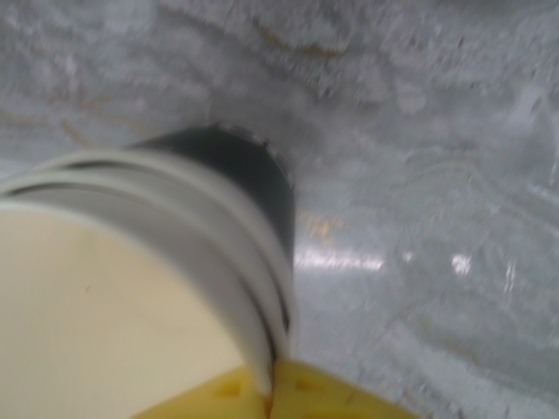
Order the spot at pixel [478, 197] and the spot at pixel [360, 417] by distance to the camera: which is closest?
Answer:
the spot at pixel [360, 417]
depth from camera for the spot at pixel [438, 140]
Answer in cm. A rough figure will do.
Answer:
20cm
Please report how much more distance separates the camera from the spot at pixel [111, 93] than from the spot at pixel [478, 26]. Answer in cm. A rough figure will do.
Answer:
3cm
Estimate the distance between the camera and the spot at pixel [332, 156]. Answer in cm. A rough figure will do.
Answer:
21cm
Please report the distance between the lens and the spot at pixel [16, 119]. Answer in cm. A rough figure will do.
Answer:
22cm
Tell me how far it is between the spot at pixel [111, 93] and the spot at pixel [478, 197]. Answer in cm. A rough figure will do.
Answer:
17cm
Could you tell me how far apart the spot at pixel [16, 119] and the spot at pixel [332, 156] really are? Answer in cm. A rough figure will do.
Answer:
15cm
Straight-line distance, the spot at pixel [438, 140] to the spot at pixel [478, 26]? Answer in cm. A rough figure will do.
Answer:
5cm
